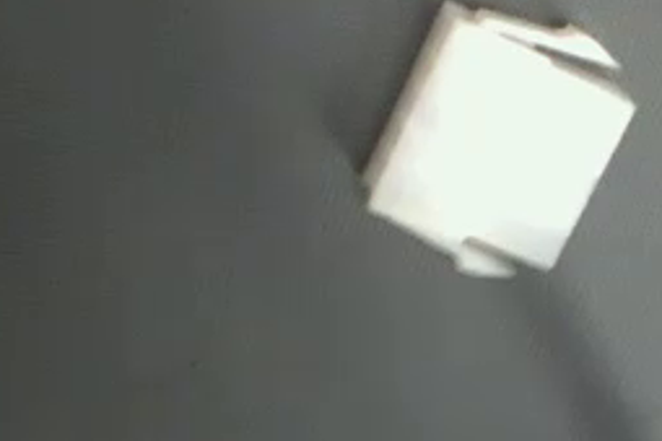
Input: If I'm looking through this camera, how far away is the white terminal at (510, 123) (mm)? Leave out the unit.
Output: 180
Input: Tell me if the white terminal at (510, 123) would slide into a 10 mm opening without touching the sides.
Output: Nope.
